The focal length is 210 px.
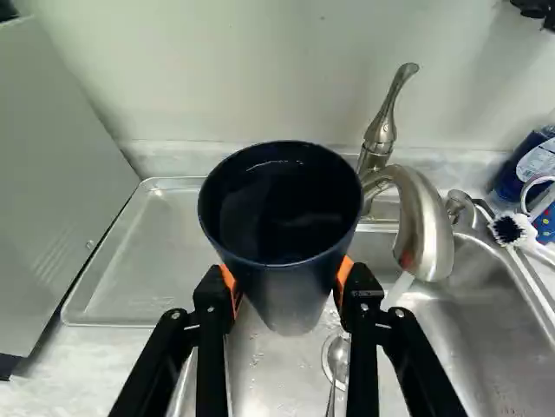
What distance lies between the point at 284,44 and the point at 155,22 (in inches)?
7.36

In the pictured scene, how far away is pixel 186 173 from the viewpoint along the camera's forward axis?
48.2 centimetres

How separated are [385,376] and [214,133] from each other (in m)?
0.631

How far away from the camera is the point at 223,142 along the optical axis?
17.49 inches

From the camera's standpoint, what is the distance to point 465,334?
0.444 meters

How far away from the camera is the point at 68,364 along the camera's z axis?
27.7cm

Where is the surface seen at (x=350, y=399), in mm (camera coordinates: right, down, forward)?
(26, 72, 80)

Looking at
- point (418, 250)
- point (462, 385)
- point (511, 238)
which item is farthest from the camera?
point (462, 385)

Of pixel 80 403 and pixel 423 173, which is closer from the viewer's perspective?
pixel 80 403

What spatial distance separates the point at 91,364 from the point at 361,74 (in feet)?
1.967

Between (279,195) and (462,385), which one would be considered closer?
(279,195)

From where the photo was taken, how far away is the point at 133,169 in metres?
0.471

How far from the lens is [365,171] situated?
1.165ft

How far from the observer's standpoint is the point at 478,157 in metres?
0.436

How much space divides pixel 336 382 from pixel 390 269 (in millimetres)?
276

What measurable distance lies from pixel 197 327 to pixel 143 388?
1.33 inches

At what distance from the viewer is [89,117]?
34.2 cm

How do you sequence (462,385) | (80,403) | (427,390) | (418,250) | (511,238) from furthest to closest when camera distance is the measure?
(462,385) > (511,238) > (80,403) > (418,250) > (427,390)

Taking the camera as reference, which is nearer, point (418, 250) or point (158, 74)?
point (418, 250)

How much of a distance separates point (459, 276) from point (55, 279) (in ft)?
2.423

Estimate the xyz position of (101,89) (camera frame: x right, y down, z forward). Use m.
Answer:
(-0.323, -0.221, 0.353)

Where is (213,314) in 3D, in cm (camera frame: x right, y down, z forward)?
(-4.1, 5.6, 11.8)

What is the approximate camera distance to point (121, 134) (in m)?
0.423
